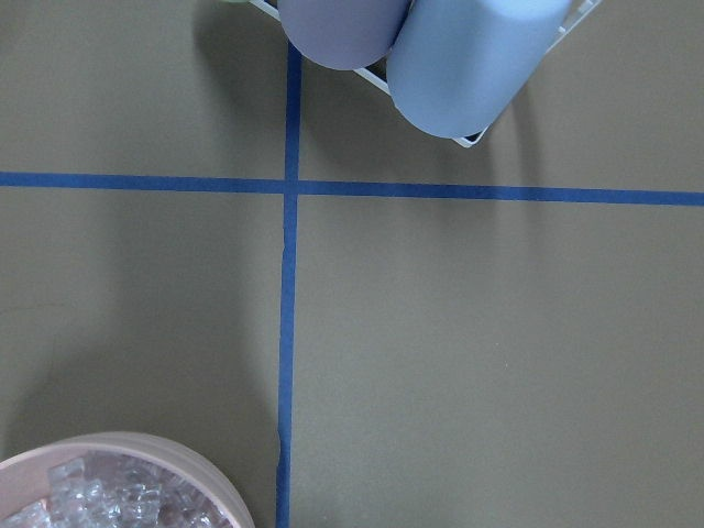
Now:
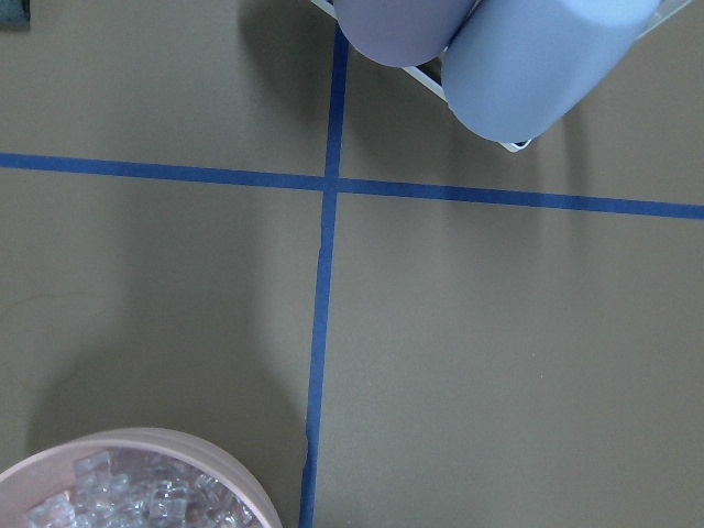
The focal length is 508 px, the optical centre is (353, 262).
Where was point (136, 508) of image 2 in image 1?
[111, 513]
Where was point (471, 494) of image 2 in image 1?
[443, 484]
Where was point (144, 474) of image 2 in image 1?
[118, 479]
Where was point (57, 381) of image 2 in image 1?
[31, 391]
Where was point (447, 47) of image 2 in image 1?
[391, 47]
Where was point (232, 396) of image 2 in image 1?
[204, 398]
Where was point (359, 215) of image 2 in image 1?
[320, 215]
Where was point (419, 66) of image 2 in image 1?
[368, 67]
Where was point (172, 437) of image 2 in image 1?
[140, 439]
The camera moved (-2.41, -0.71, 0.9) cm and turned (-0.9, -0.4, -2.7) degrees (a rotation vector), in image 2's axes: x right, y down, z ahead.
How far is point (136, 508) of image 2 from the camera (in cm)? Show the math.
In image 1: (111, 513)
Lens distortion: small
With the camera's turn undone = (111, 513) rotated by (0.9, 0.4, 2.7) degrees = (106, 491)
Parallax in x = 106 − 136 = -30 px
Pixels from centre = 106 − 353 = -247 px
Depth = (focal length × move right − pixels from centre × move ahead) / parallax = (508 × (-2.41) − (-247) × 0.9) / (-30) = (-1224.28 − (-222.3)) / (-30) = -1001.98 / (-30) = 33.4 cm
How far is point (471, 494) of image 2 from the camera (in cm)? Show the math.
In image 1: (443, 484)
Lens distortion: small
With the camera's turn undone = (443, 484) rotated by (0.9, 0.4, 2.7) degrees = (436, 479)
Parallax in x = 436 − 471 = -35 px
Pixels from centre = 436 − 353 = 83 px
Depth = (focal length × move right − pixels from centre × move ahead) / parallax = (508 × (-2.41) − 83 × 0.9) / (-35) = (-1224.28 − 74.7) / (-35) = -1298.98 / (-35) = 37.1 cm
